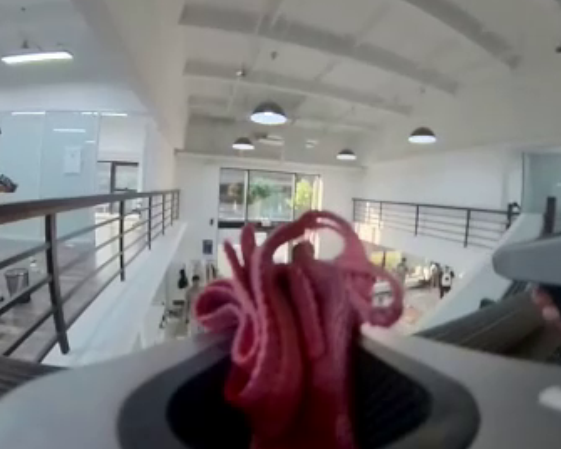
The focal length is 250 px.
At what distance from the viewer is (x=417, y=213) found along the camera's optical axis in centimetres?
592.7

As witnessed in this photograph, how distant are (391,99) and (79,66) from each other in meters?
6.62

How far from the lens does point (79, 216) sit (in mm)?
3631

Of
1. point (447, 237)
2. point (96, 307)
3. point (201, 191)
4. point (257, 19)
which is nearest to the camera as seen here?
point (96, 307)

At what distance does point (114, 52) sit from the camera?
1462 millimetres

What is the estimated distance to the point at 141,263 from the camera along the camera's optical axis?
2891 mm

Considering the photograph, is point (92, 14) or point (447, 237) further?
point (447, 237)

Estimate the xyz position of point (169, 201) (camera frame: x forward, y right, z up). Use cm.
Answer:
(574.3, -264.8, 51.4)

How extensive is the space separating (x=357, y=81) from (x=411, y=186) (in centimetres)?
313.5

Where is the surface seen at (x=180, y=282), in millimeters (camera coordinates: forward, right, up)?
(7118, -2947, -1729)

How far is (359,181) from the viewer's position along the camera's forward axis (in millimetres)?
7719

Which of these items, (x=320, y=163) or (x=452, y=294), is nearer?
(x=452, y=294)

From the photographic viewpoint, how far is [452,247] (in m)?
4.99

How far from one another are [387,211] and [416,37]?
4.77 metres

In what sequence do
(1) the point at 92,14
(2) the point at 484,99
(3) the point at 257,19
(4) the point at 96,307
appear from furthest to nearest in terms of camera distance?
(2) the point at 484,99 → (3) the point at 257,19 → (4) the point at 96,307 → (1) the point at 92,14

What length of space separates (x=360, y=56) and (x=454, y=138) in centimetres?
281.3

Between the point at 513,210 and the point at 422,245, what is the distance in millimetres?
2259

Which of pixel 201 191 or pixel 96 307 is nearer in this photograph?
pixel 96 307

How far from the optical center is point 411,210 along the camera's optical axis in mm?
6161

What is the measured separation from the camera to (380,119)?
6.46 m

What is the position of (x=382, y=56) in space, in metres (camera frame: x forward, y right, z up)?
(3.705, 1.819, 2.974)

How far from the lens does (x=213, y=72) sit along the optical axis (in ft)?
14.10

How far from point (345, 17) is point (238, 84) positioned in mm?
2625
